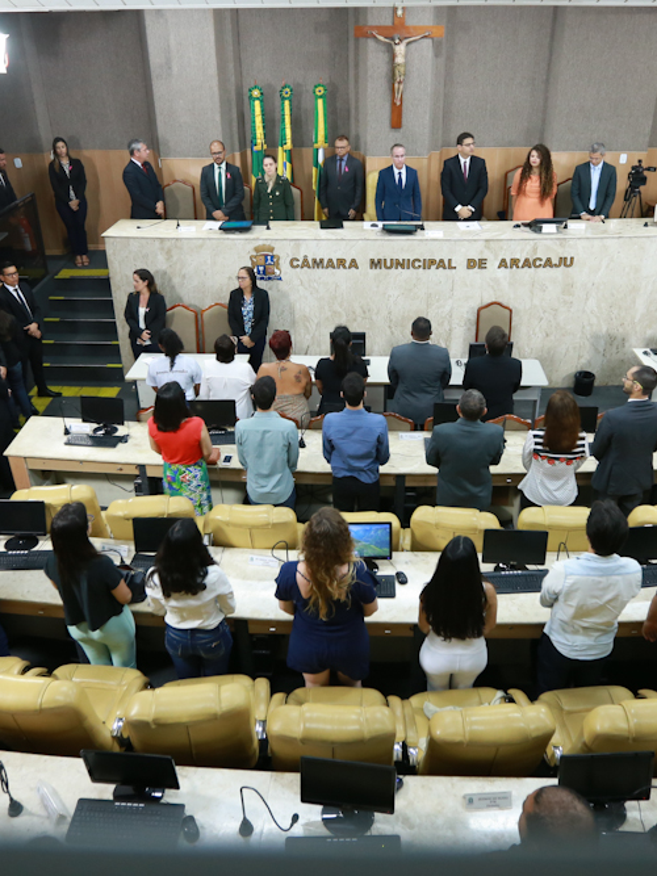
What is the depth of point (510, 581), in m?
4.582
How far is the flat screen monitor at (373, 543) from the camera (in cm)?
459.0
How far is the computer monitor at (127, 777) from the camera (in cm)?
309.2
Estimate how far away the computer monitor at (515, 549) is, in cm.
448.4
